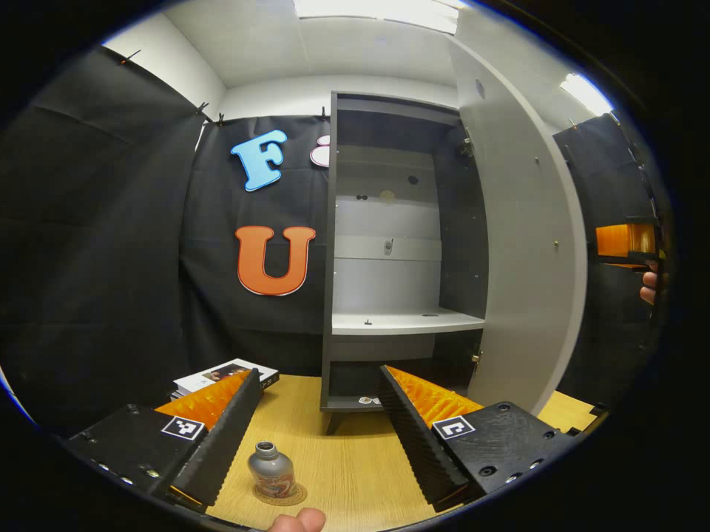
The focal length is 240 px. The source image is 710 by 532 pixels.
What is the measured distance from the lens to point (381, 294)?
0.682 metres

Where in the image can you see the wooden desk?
(350,465)

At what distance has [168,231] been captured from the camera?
64.8 cm

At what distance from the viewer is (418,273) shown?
68.3cm

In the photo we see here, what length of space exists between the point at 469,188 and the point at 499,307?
337 millimetres

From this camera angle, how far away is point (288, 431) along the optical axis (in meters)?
0.422

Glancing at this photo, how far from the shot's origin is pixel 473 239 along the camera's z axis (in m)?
0.530

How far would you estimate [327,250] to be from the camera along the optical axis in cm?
40.4

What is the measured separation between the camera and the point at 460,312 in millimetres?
569

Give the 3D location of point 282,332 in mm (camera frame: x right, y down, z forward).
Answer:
(-245, 265, 760)

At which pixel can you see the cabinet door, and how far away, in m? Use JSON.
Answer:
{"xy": [523, 244], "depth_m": 0.350}

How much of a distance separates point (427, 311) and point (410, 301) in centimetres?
8.7

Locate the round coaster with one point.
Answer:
[297,497]

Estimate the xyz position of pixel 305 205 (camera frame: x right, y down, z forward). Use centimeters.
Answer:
(-18.4, -26.0, 85.2)

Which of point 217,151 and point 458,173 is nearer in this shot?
point 458,173

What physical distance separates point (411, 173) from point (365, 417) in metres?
0.840

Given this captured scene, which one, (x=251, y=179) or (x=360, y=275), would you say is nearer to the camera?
(x=360, y=275)

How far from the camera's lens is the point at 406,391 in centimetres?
11.1

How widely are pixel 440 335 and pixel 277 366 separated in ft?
1.877

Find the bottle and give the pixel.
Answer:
(271,468)
